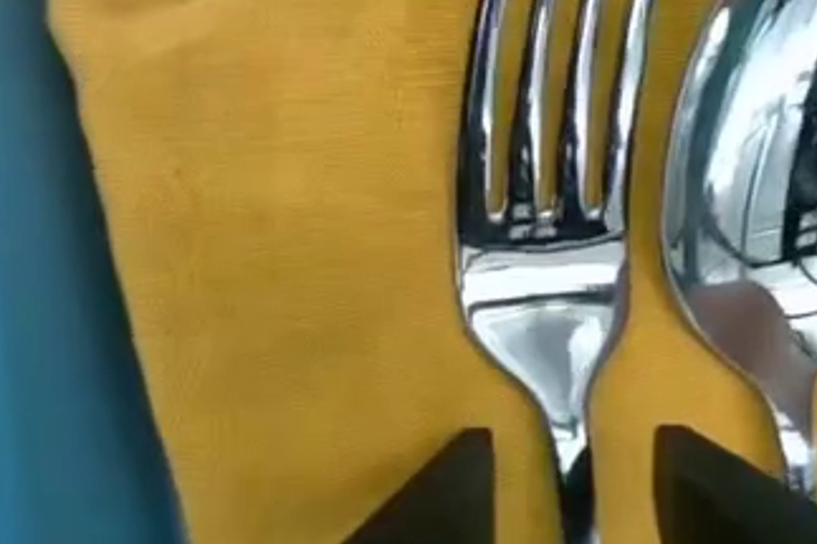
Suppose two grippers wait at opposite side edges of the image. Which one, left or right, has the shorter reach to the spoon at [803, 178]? right
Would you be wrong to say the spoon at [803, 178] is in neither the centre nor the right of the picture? yes
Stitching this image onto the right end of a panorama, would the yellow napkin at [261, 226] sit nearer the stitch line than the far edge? yes
